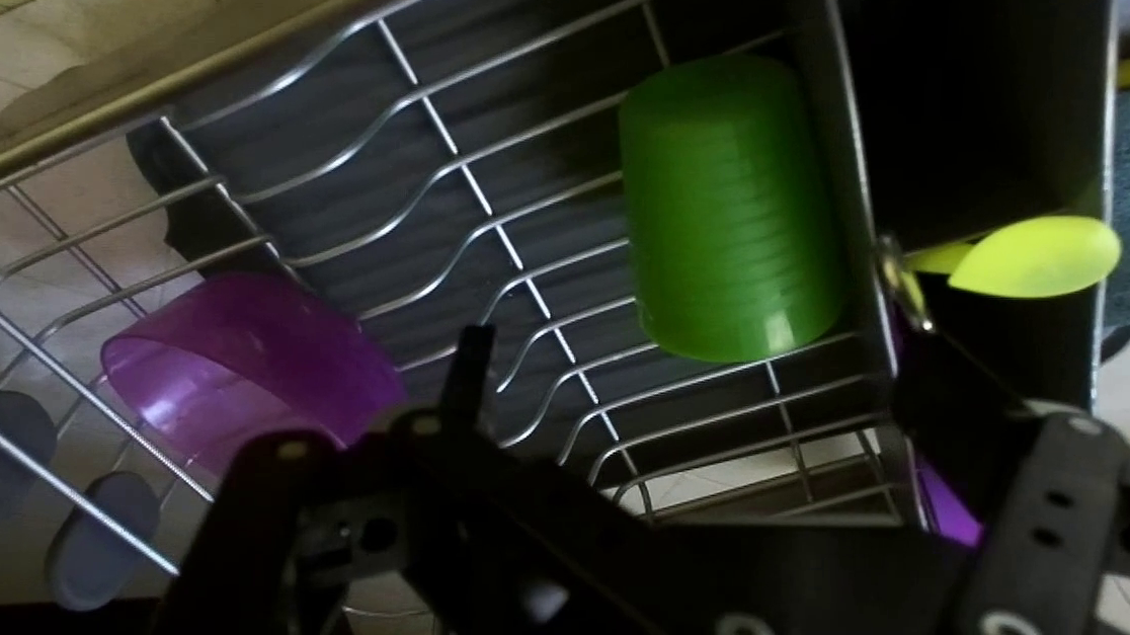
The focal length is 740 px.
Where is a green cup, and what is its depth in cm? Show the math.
Position in the image: (728, 210)
Edges: (706, 59), (754, 361)
Size in the image = √((754 − 706)² + (361 − 59)²) = 306 px
Physical size ≈ 10.1 cm
Distance from the camera = focal length × physical size ÷ size in the image = 740 × 10.1 ÷ 306 = 24.4 cm
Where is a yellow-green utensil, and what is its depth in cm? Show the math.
Position in the image: (1039, 256)
Edges: (1008, 225), (1023, 298)
Size in the image = √((1023 − 1008)² + (298 − 225)²) = 75 px
Physical size ≈ 1.8 cm
Distance from the camera = focal length × physical size ÷ size in the image = 740 × 1.8 ÷ 75 = 17.8 cm
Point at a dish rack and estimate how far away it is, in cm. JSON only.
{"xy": [563, 341], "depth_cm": 34.7}
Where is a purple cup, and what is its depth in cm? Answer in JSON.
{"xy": [249, 361], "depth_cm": 25.0}
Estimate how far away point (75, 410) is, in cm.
31.4
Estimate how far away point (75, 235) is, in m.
0.305
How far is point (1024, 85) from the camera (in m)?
0.186
